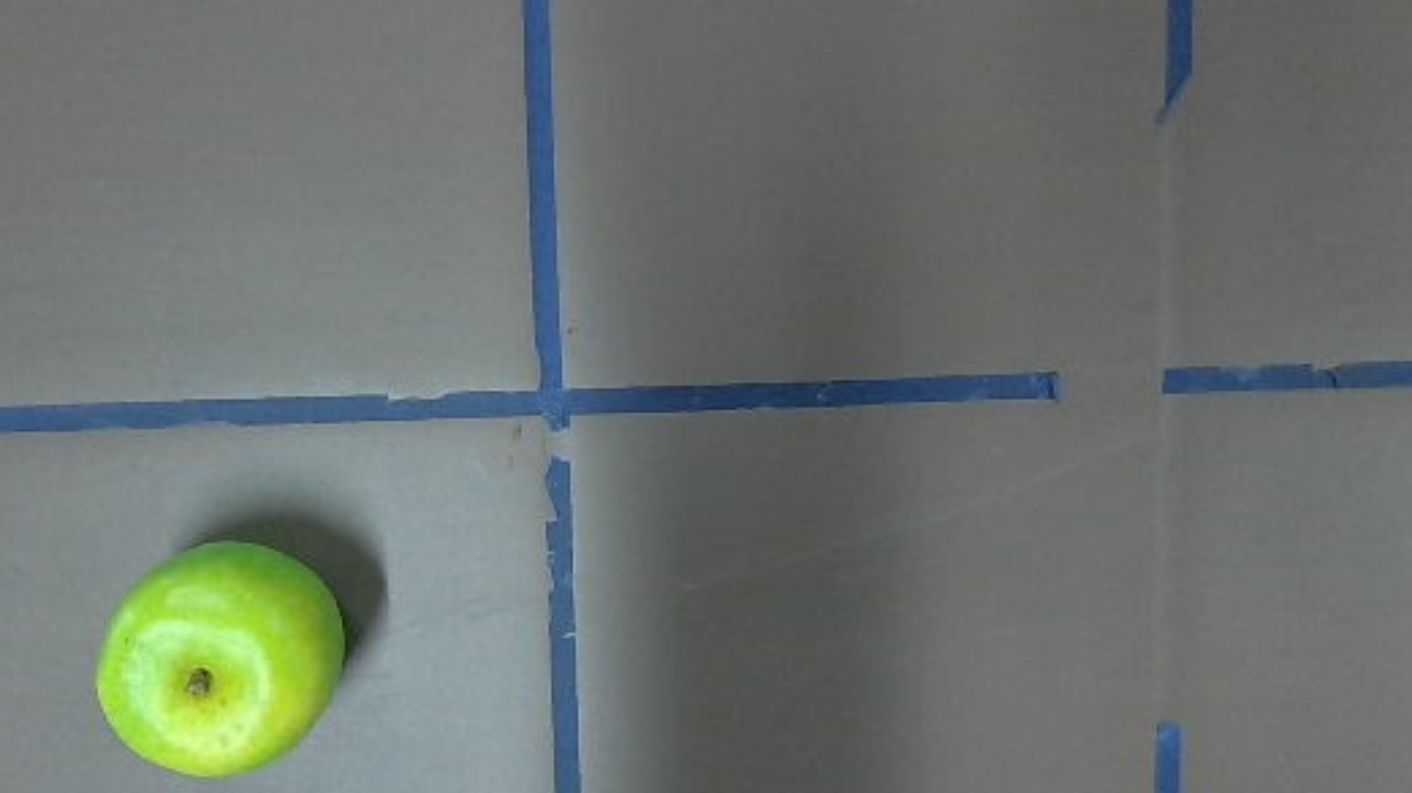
How wide must the gripper open to fit around the green apple? Roughly is fine. Spell it out.
=> eight centimetres
